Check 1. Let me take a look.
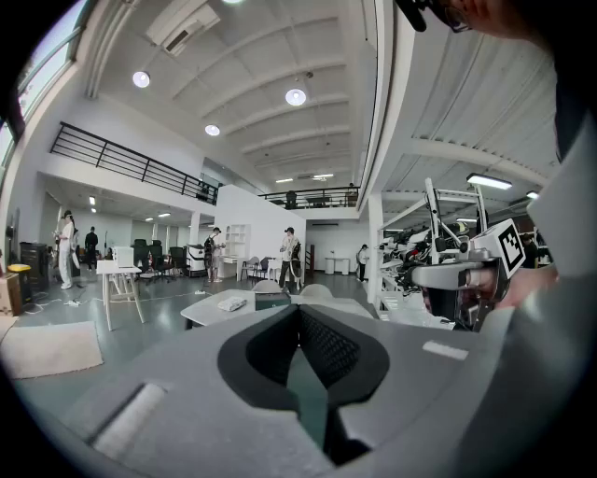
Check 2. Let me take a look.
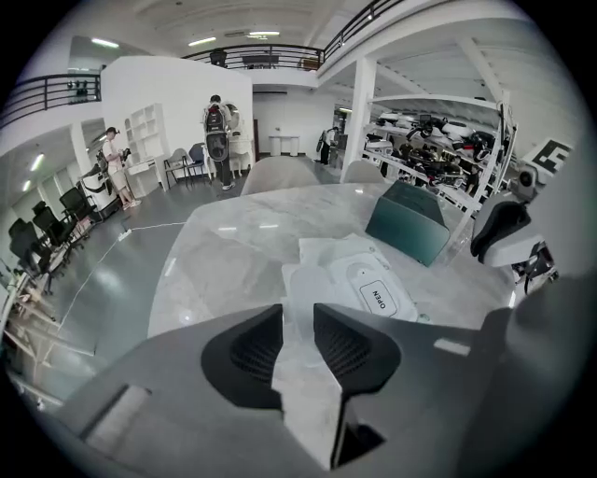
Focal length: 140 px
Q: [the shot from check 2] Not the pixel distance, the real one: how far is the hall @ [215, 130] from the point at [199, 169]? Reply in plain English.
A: 138 centimetres
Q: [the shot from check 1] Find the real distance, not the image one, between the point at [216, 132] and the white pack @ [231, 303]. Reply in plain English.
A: Roughly 578 centimetres in a straight line.
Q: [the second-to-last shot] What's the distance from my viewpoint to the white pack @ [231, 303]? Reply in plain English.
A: Roughly 83 centimetres.
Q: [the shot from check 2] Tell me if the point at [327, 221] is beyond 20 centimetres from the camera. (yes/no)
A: yes
